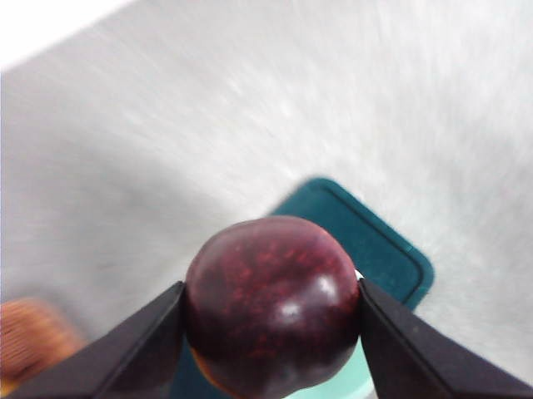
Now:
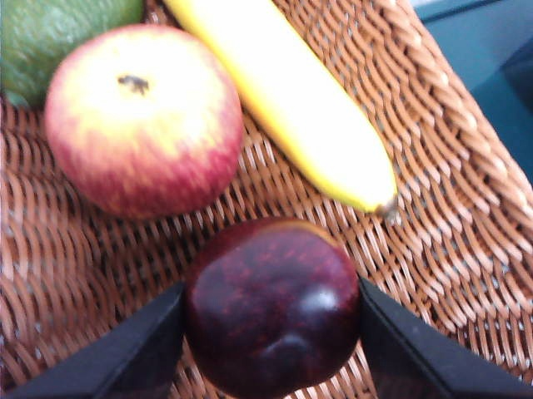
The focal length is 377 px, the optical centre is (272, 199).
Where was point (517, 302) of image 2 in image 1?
out of view
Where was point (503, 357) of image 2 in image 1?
out of view
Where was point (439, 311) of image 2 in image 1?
out of view
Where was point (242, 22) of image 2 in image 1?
out of view
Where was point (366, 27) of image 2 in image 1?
out of view
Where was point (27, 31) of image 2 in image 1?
out of view
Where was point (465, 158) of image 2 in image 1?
out of view
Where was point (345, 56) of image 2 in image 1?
out of view
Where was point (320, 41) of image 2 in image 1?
out of view
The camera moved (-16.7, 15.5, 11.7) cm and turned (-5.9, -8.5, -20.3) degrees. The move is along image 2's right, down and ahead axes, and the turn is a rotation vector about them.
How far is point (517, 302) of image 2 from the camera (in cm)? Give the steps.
In image 1: out of view, so can't triangulate
Estimated depth ≈ 14.4 cm
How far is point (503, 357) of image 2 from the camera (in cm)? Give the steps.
In image 1: out of view, so can't triangulate
Estimated depth ≈ 15.0 cm
